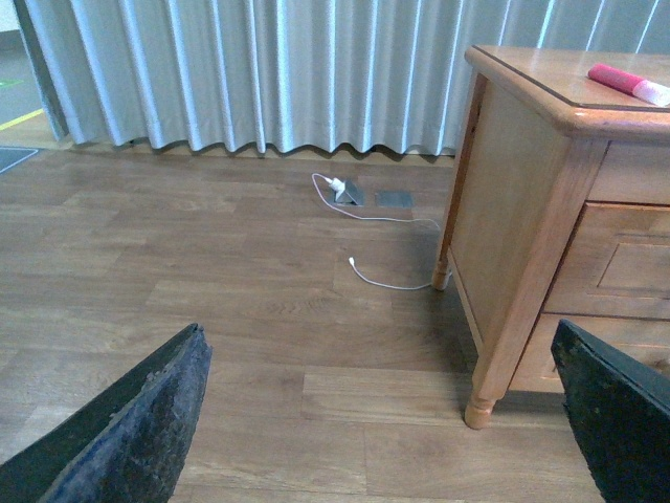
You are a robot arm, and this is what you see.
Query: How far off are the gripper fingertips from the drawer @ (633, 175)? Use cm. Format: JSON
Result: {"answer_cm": 43.5}
